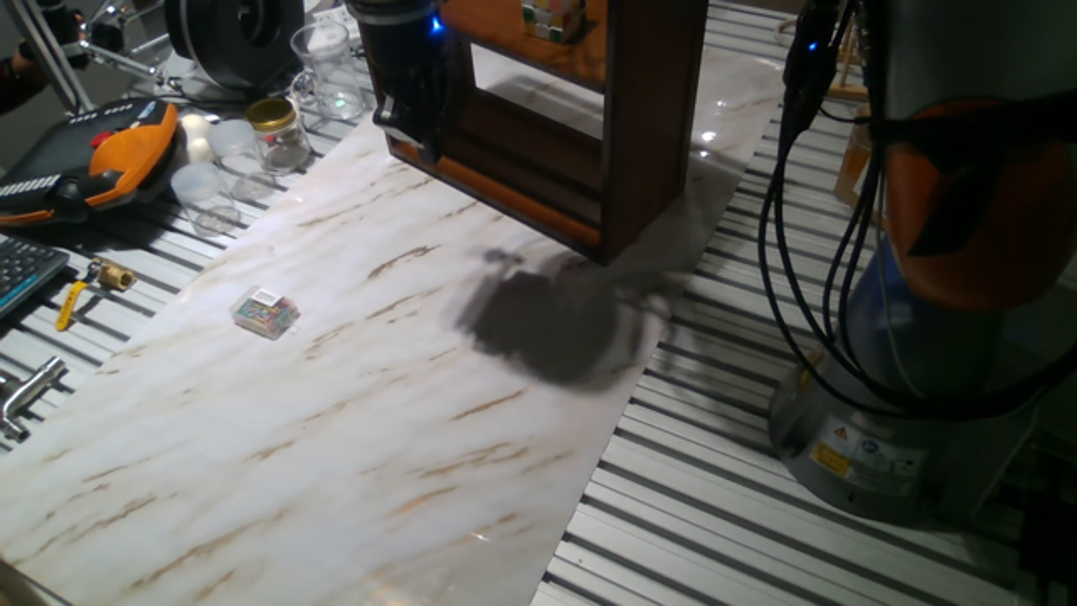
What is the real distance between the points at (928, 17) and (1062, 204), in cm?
14.0
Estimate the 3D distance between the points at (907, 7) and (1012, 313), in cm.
20.8
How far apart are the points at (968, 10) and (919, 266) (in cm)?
16.0
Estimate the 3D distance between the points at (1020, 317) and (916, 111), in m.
0.152
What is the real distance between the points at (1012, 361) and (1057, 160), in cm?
26.2
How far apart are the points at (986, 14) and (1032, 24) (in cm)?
2.5
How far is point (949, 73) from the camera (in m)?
0.464
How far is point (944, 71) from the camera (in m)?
0.466
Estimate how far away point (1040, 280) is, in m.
0.487
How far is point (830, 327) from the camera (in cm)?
71.7
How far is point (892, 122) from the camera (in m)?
0.501
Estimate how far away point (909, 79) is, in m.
0.483
